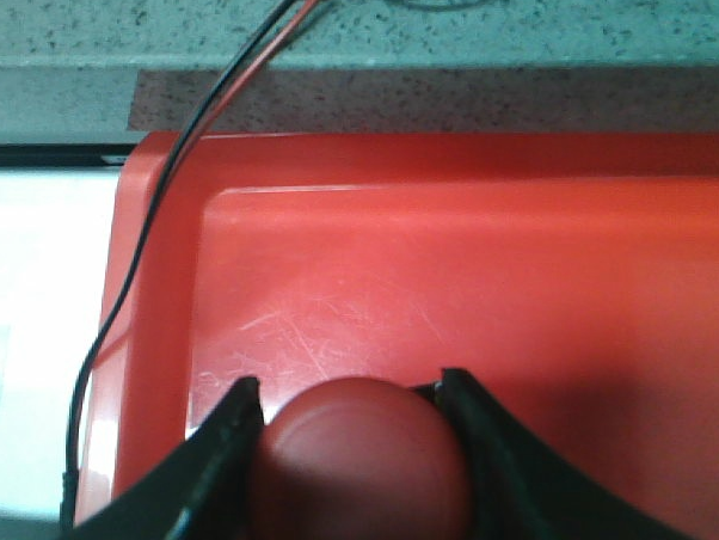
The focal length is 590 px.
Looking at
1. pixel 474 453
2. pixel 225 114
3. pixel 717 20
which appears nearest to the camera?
pixel 474 453

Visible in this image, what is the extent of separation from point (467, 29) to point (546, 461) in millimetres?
113

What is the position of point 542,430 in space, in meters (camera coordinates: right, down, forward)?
(0.065, 0.057, 0.214)

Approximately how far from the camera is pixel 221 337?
0.233 m

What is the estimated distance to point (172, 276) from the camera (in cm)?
22.6

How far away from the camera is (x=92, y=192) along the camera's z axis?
257 mm

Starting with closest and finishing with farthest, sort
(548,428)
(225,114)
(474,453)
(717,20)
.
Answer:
1. (474,453)
2. (717,20)
3. (225,114)
4. (548,428)

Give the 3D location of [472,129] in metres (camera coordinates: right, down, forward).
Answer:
(0.035, -0.044, 0.183)

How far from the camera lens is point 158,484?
7.7cm

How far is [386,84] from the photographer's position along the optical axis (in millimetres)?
160

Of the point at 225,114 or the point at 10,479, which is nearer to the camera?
the point at 225,114

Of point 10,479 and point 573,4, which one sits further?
point 10,479

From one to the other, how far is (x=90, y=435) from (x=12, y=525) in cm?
6.2

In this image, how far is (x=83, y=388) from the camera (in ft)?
0.671

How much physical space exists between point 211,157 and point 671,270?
0.179 m

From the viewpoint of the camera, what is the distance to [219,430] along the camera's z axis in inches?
3.57

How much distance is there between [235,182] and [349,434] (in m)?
0.170

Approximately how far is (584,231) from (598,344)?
0.144 ft

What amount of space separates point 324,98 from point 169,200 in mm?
84

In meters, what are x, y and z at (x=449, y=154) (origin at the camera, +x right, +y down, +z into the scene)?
(0.033, -0.042, 0.215)

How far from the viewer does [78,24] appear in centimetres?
16.3

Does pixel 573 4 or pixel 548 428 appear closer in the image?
pixel 573 4

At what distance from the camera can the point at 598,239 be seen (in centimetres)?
22.9
